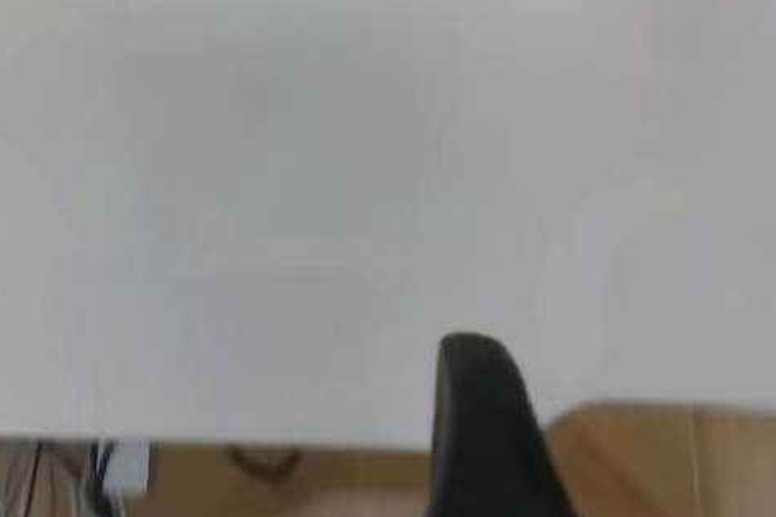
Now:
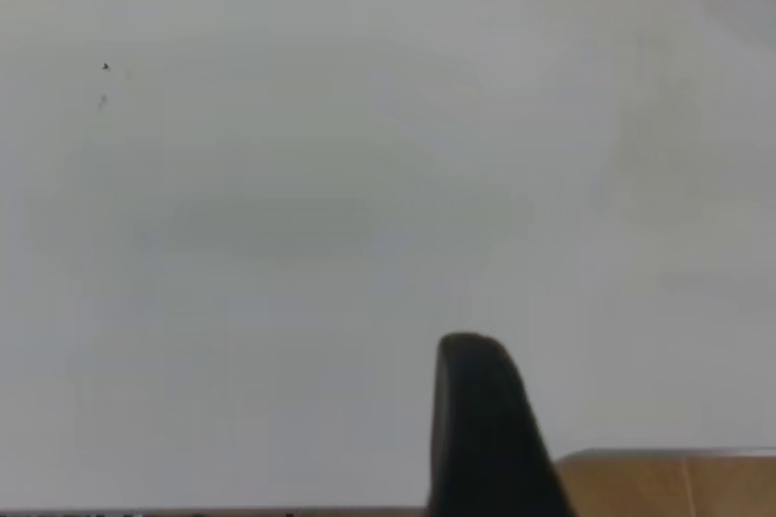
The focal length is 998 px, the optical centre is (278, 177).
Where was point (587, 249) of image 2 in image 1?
[616, 185]
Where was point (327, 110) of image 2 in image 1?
[355, 26]
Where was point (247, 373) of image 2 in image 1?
[262, 298]
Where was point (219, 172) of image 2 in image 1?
[241, 88]
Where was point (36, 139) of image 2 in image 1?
[52, 45]
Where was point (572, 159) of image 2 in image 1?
[608, 89]
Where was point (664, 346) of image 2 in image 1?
[686, 288]
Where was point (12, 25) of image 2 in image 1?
out of view
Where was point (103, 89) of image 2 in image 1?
out of view
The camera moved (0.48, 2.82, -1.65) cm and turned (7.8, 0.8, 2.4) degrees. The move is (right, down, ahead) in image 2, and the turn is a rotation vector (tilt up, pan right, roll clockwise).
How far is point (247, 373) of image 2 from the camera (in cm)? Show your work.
Match in image 1: (262, 298)
Lens distortion: small
Corrected for the turn = (262, 298) rotated by (-7.8, -0.8, -2.4) degrees = (256, 440)
Parallax in y = 440 − 373 = 67 px
Pixels from centre = 440 − 177 = 263 px
Depth = (focal length × move down − pixels from centre × move ahead) ÷ parallax = (998 × 2.82 − 263 × (-1.65)) ÷ 67 = (2814.36 − (-433.95)) ÷ 67 = 3248.31 ÷ 67 = 48.5 cm
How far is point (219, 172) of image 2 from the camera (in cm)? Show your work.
Match in image 1: (241, 88)
Lens distortion: small
Corrected for the turn = (241, 88) rotated by (-7.8, -0.8, -2.4) degrees = (226, 226)
Parallax in y = 226 − 172 = 54 px
Pixels from centre = 226 − 177 = 49 px
Depth = (focal length × move down − pixels from centre × move ahead) ÷ parallax = (998 × 2.82 − 49 × (-1.65)) ÷ 54 = (2814.36 − (-80.85)) ÷ 54 = 2895.21 ÷ 54 = 53.6 cm
